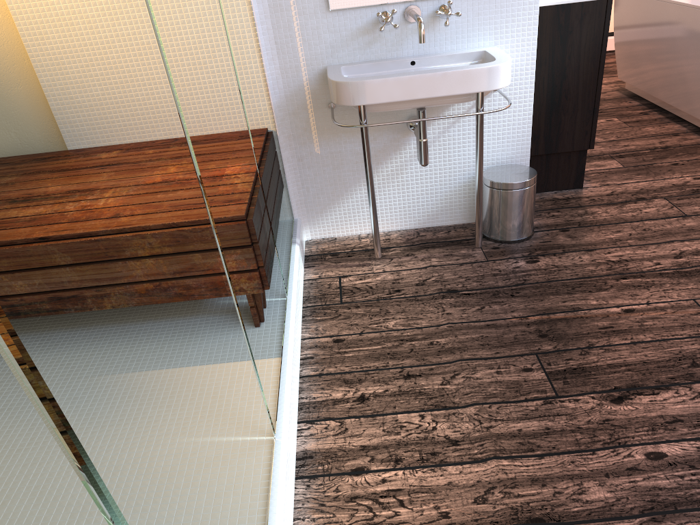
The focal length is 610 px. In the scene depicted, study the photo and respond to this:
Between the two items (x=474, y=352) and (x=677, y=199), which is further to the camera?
(x=677, y=199)

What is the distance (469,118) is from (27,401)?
229cm

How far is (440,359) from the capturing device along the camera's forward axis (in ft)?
6.37

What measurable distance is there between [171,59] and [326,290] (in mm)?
1424

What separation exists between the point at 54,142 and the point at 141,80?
0.32 meters

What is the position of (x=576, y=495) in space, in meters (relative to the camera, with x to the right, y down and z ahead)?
(0.55, 0.50, 1.46)

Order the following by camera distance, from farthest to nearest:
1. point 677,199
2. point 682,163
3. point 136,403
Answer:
point 682,163 → point 677,199 → point 136,403

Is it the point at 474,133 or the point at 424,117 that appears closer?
the point at 424,117

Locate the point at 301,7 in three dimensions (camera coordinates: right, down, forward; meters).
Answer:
(-0.18, -1.03, 2.25)

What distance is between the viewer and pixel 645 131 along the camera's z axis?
359 centimetres

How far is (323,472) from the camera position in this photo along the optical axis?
161 cm

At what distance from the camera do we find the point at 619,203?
9.13 feet

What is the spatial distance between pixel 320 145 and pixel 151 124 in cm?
170

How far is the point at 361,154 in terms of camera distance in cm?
256

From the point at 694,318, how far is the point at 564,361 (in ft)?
1.63

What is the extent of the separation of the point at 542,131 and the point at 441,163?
1.84ft

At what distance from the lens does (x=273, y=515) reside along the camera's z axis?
4.44ft

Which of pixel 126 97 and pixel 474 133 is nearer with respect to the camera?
pixel 126 97

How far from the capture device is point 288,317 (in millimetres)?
2008

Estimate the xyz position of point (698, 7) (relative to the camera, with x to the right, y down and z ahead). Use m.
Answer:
(1.86, -1.49, 3.23)

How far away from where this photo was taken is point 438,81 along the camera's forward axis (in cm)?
207

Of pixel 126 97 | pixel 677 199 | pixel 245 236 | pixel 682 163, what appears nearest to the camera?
pixel 126 97

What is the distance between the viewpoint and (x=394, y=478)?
1566 mm
